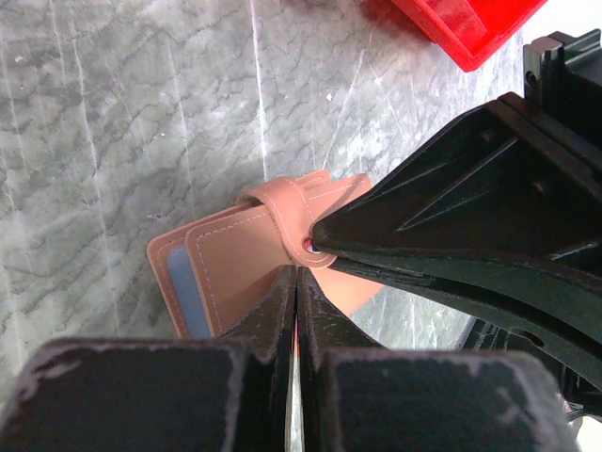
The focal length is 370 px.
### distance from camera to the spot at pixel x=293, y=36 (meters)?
Maybe 0.182 meters.

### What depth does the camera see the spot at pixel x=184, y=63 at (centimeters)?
14.3 centimeters or so.

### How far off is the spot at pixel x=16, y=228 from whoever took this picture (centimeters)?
Its depth is about 10.8 centimeters.

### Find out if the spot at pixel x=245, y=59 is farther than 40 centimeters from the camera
no

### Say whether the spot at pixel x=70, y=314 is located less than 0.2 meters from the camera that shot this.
yes

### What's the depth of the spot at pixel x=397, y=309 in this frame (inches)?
10.3 inches from the camera.

